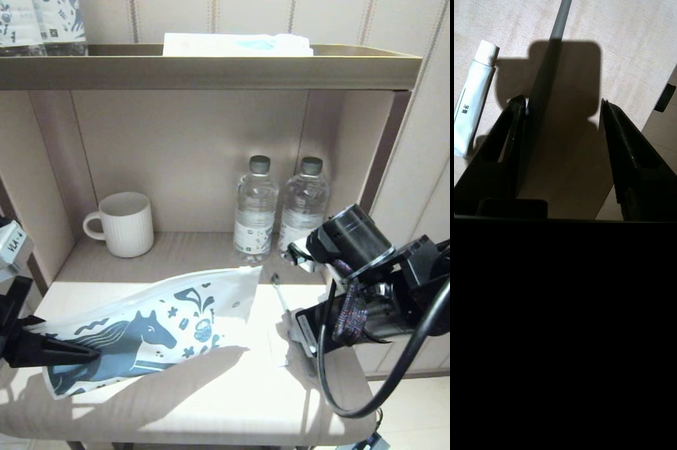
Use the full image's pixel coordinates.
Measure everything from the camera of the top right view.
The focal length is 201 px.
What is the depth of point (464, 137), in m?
0.121
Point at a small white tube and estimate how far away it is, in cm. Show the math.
Location: (471, 102)
Endpoints: (454, 155), (490, 43)
Span in the image = sqrt((490 - 454)^2 + (155 - 43)^2) = 118 px
True span: about 7.3 cm
Distance from the camera = focal length * true span / span in the image = 201 * 7.3 / 118 = 12.4 cm
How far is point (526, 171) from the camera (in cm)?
13.7
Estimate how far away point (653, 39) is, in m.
0.126
